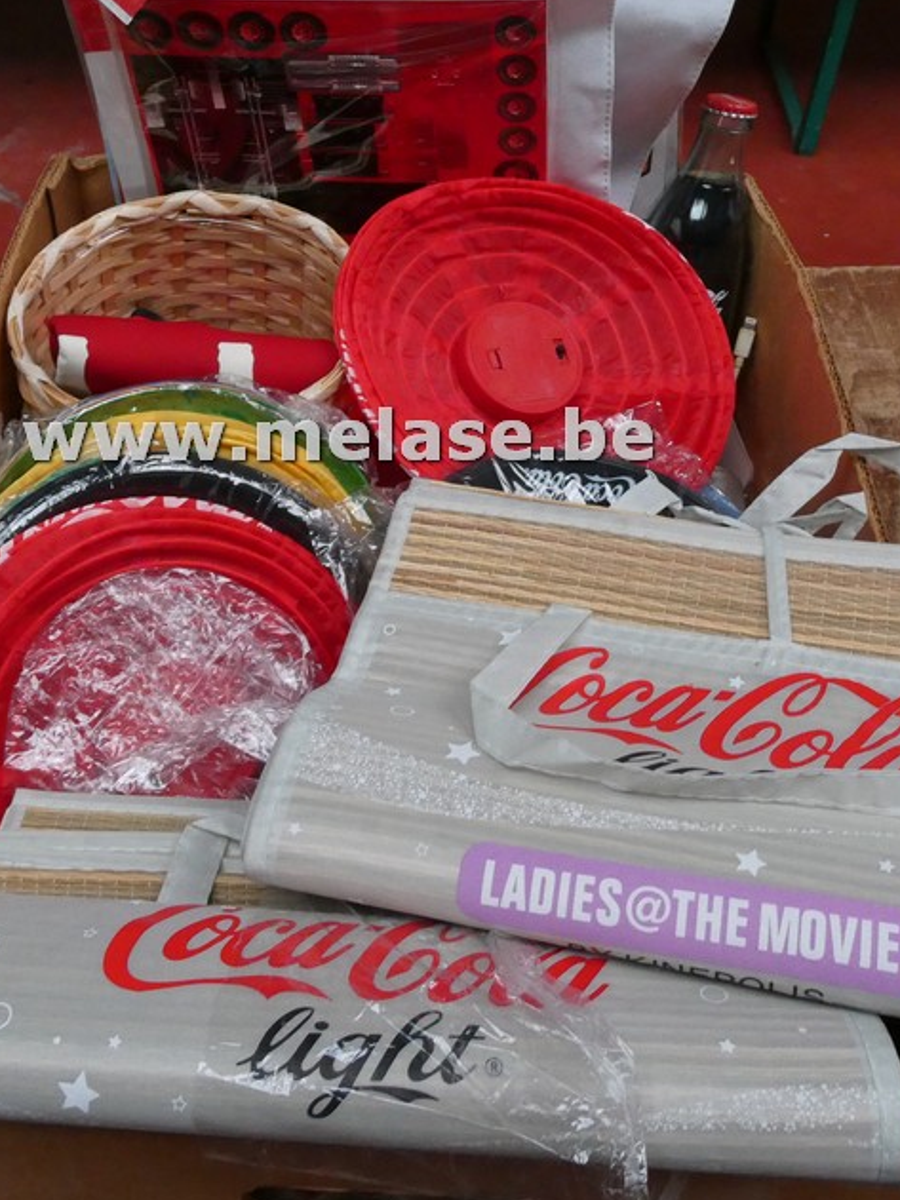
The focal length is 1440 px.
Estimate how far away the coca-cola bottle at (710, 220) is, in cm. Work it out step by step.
Edge pixels: (744, 97), (733, 344)
Actual size ~ 14.6 cm
Size in pixels = sqrt((744 - 733)**2 + (344 - 97)**2) = 247 px
Distance = focal length * actual size / size in pixels = 1440 * 14.6 / 247 = 85.1 cm
